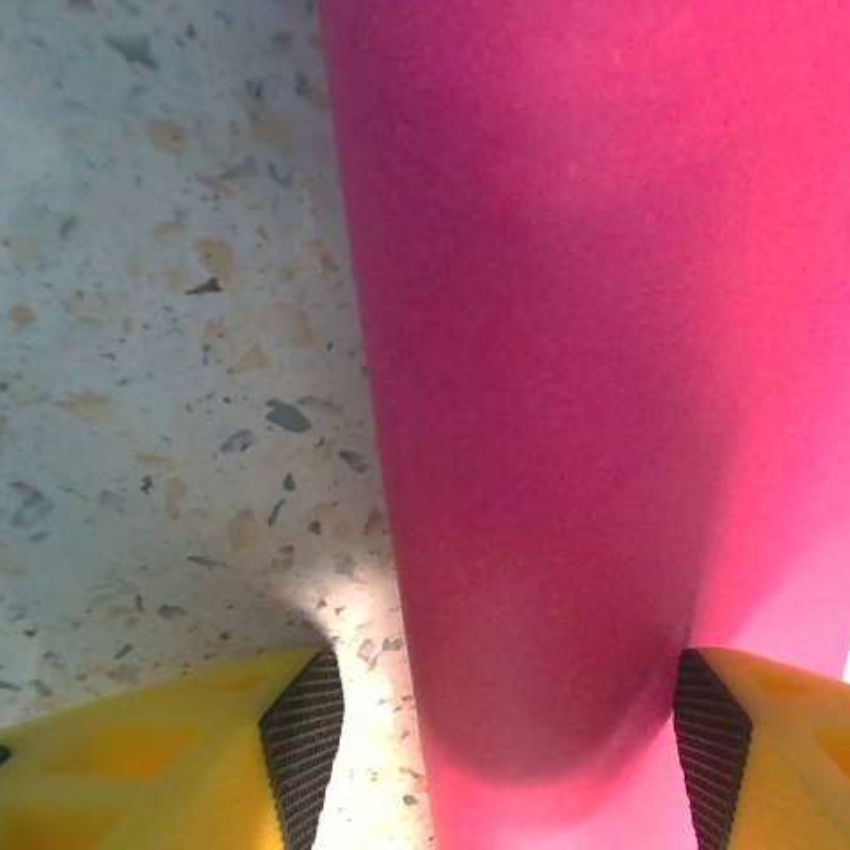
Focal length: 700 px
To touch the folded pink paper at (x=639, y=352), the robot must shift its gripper 16 millimetres right, 42 millimetres up and 11 millimetres forward.
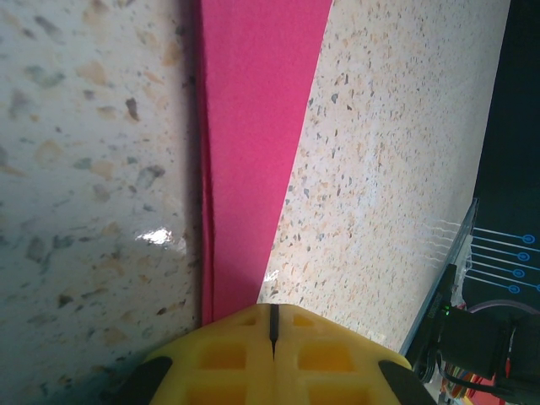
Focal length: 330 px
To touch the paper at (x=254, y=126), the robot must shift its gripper 5 millimetres left, 54 millimetres up and 9 millimetres forward.
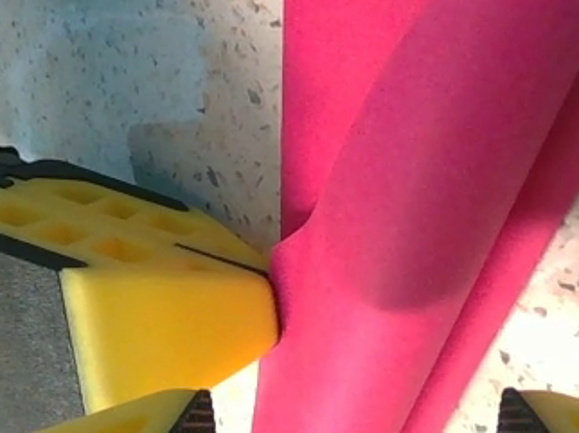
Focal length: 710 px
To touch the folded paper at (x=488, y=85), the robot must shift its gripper 18 millimetres right, 40 millimetres up and 21 millimetres forward.
